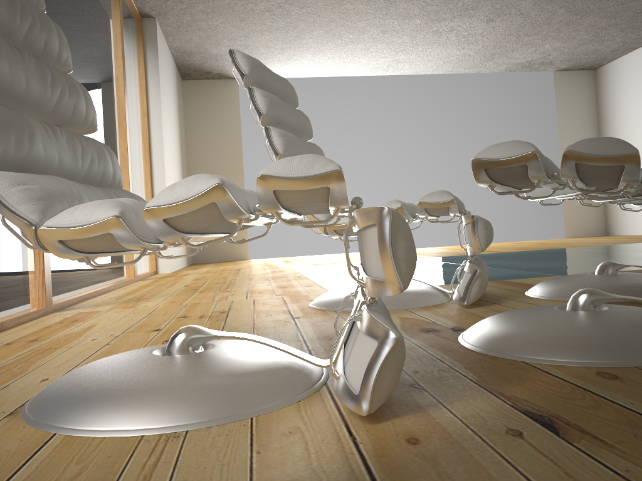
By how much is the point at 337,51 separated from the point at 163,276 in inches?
138

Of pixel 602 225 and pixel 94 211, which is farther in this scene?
pixel 602 225

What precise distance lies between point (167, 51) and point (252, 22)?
42.1 inches

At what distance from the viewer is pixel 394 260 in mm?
766

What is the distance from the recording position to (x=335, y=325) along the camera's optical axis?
1217 mm

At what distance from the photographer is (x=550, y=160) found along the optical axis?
1351 millimetres

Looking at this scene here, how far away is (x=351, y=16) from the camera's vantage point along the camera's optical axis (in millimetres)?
5599

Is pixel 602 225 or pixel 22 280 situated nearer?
pixel 22 280

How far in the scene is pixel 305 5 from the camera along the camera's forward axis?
17.2 ft

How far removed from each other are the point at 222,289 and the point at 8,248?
4.03ft

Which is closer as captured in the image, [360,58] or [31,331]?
[31,331]

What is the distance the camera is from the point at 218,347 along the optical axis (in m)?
1.05

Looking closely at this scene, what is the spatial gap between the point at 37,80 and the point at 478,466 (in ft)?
3.30

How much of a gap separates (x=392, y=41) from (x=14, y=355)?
5738mm

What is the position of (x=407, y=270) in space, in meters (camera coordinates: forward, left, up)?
(0.78, -0.12, -0.07)

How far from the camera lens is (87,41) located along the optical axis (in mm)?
3388

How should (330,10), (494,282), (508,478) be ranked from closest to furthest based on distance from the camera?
1. (508,478)
2. (494,282)
3. (330,10)

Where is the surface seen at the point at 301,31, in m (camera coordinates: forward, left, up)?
(5.92, 0.21, 2.05)

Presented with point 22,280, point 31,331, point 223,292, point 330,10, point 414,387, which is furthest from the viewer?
point 330,10

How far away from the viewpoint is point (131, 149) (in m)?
4.52

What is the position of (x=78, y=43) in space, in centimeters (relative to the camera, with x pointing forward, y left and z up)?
(319, 139, 103)

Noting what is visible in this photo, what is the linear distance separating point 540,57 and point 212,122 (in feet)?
14.6

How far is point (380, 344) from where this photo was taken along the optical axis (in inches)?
30.3
